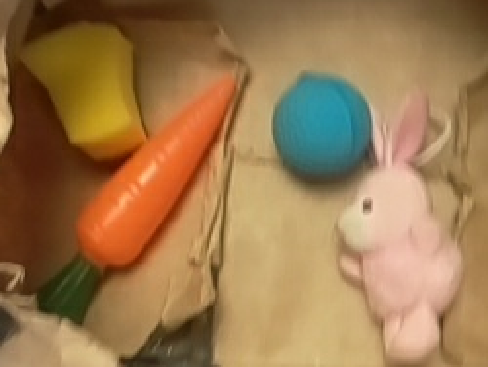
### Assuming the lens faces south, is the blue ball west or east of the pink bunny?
east

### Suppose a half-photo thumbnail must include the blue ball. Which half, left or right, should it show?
right

